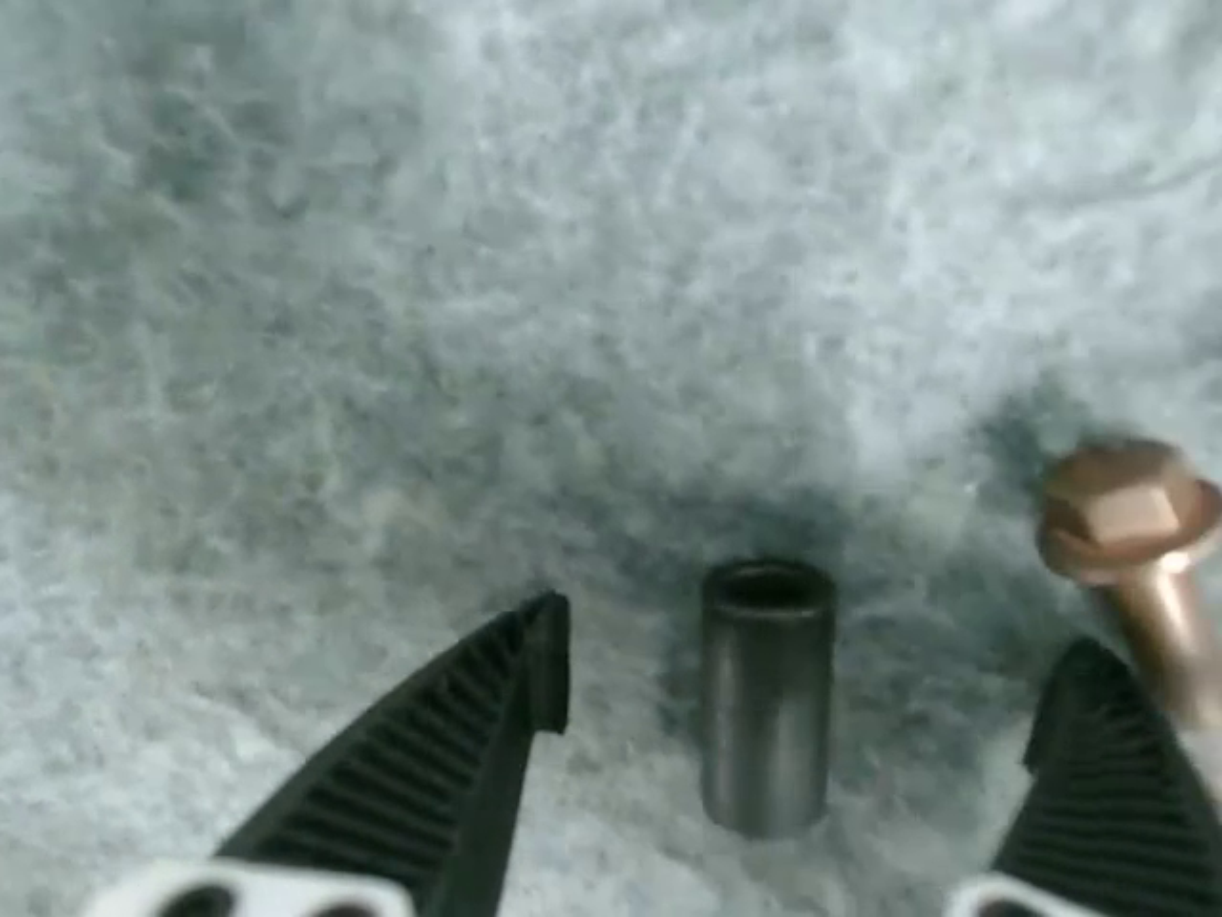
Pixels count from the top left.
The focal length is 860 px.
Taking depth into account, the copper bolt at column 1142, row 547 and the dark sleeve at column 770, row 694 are 2 inches apart.
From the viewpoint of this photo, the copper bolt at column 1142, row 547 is 4 inches away.
